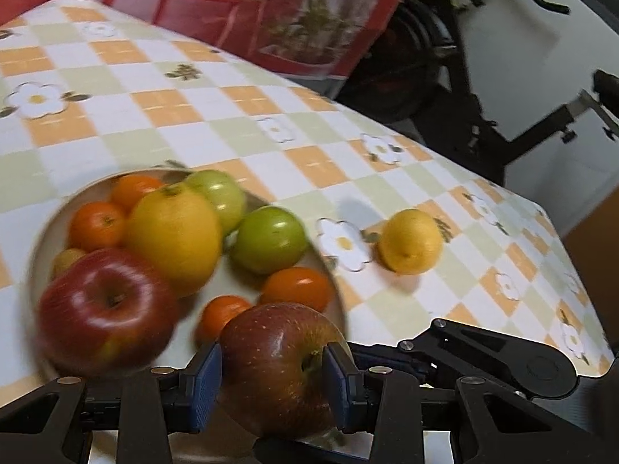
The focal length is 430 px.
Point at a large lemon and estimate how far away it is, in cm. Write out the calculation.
Position in the image: (171, 228)
Edge pixels: (141, 199), (214, 269)
Apparent span = √((214 − 141)² + (269 − 199)²) = 101 px
Physical span ≈ 5.4 cm
Depth = focal length × physical span / apparent span = 430 × 5.4 / 101 = 23.0 cm
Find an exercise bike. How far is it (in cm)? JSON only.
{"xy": [396, 84], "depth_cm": 137.3}
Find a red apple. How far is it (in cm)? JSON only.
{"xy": [106, 315], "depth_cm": 16.9}
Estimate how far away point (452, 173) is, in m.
0.571
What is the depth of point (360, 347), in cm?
20.2
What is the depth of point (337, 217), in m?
0.381
